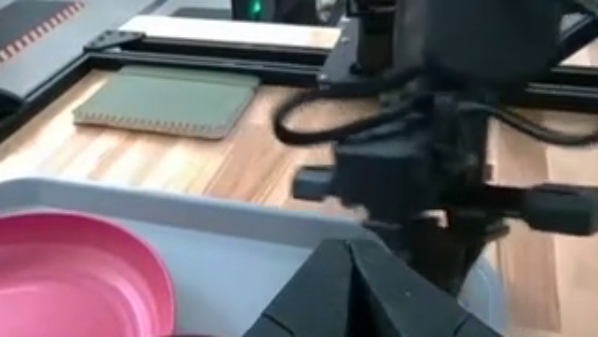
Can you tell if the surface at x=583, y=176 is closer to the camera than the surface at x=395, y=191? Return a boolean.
false
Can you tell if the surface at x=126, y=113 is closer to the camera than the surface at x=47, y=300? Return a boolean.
false
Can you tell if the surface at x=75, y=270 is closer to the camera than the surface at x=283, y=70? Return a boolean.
true
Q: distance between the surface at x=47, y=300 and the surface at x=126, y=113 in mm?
279
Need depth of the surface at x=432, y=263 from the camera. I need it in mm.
357
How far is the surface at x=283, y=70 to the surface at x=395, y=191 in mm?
442
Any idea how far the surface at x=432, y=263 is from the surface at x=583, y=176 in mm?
262
